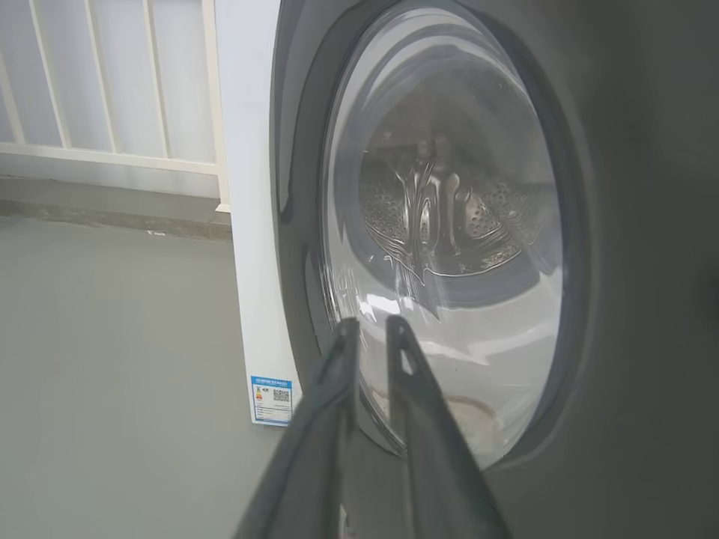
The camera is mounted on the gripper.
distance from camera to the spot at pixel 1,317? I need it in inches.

Estimated at 33.3 in.

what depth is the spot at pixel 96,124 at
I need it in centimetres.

Its depth is about 119.0 cm.

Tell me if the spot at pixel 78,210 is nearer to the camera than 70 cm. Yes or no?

No

